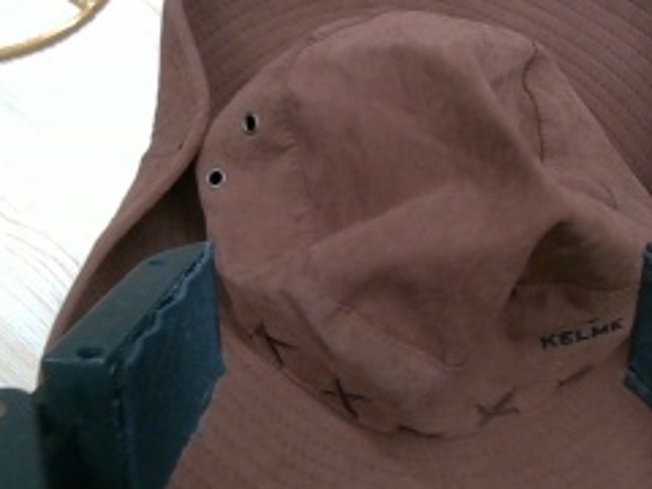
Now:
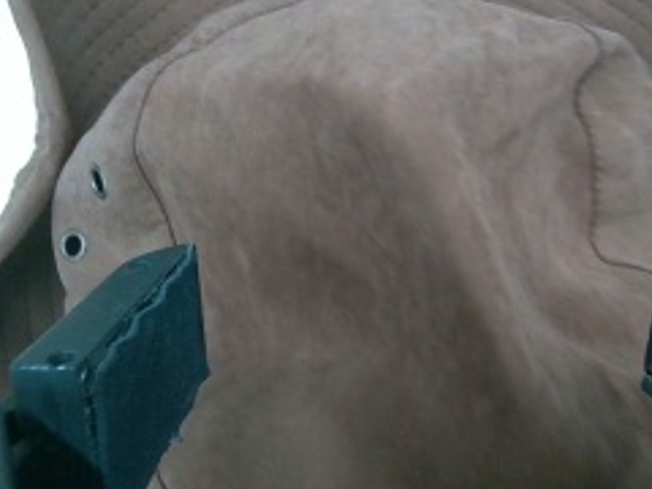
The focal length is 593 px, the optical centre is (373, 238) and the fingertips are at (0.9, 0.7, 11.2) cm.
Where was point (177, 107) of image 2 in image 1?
[312, 68]
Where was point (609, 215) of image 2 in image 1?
[551, 151]
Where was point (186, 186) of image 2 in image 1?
[316, 115]
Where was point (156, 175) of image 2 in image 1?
[298, 108]
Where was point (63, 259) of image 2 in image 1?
[206, 188]
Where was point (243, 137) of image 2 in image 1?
[357, 79]
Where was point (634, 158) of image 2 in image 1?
[561, 117]
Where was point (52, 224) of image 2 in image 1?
[198, 166]
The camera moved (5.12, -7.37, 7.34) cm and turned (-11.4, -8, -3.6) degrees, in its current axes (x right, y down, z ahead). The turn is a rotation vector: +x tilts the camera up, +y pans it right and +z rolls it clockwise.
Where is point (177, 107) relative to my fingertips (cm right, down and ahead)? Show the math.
In image 1: (312, 68)
Lens distortion: small
Corrected for the turn = (312, 68) rotated by (11.4, 8, 3.6) degrees = (409, -70)
Shift in x = 409 − 177 = 232 px
Pixels from centre = 409 − 373 = 36 px
Depth = (focal length × move right − pixels from centre × move ahead) / shift = (593 × 5.12 − 36 × 7.34) / 232 = (3036.16 − 264.24) / 232 = 2771.92 / 232 = 11.9 cm
Right of the camera = (x − centre x) × depth / focal length = (177 − 373) × 11.9 / 593 = -3.9 cm
Down from the camera = (y − centre y) × depth / focal length = (107 − 238) × 11.9 / 593 = -2.6 cm
Offset = (right, down, depth) − fingertips = (-3.9, -2.6, 11.9) − (0.9, 0.7, 11.2) = (-4.8, -3.3, 0.7) cm
Is that point where the fingertips would close? no
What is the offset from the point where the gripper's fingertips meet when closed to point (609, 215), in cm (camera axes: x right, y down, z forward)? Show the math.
In image 1: (551, 151)
Lens distortion: small
Corrected for the turn = (551, 151) rotated by (11.4, 8, 3.6) degrees = (668, 32)
Shift in y = 32 − 215 = -183 px
Pixels from centre = 32 − 238 = -206 px
Depth = (focal length × move down − pixels from centre × move ahead) / shift = (593 × (-7.37) − (-206) × 7.34) / (-183) = (-4370.41 − (-1512.04)) / (-183) = -2858.37 / (-183) = 15.6 cm
Right of the camera = (x − centre x) × depth / focal length = (609 − 373) × 15.6 / 593 = 6.2 cm
Down from the camera = (y − centre y) × depth / focal length = (215 − 238) × 15.6 / 593 = -0.6 cm
Offset = (right, down, depth) − fingertips = (6.2, -0.6, 15.6) − (0.9, 0.7, 11.2) = (5.3, -1.3, 4.4) cm
Is that point where the fingertips would close? no
